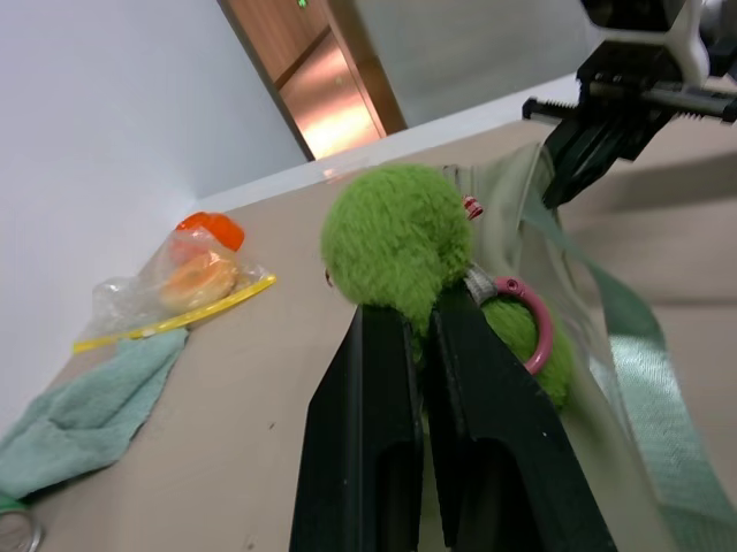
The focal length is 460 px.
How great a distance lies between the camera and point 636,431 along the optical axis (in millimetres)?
235

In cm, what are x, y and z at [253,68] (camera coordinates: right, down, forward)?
(-27.1, -48.3, 106.9)

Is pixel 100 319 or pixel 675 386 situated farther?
pixel 100 319

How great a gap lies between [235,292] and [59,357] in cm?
27.3

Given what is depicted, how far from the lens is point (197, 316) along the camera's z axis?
0.495 metres

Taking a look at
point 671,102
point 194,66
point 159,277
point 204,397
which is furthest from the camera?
point 194,66

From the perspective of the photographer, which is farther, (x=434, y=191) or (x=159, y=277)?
(x=159, y=277)

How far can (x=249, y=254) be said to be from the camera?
1.932 feet

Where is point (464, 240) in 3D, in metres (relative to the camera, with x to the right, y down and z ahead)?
(0.019, -0.007, 0.091)

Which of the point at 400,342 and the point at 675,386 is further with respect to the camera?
the point at 675,386

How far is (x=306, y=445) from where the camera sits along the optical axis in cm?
6.3

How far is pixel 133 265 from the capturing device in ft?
2.287

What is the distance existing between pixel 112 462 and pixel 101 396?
0.068 metres

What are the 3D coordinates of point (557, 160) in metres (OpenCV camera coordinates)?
(0.101, -0.061, 0.246)

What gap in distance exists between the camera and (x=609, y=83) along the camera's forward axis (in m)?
0.243

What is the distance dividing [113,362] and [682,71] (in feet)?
1.644

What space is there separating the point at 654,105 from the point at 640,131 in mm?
17

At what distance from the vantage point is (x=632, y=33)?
9.23 inches

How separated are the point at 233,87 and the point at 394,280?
1.037m

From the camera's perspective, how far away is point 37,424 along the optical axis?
1.384ft

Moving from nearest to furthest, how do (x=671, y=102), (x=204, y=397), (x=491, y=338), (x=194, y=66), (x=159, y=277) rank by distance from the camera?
(x=491, y=338) < (x=671, y=102) < (x=204, y=397) < (x=159, y=277) < (x=194, y=66)

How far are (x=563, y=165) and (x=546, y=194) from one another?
0.062 ft

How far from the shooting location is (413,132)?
0.671 meters
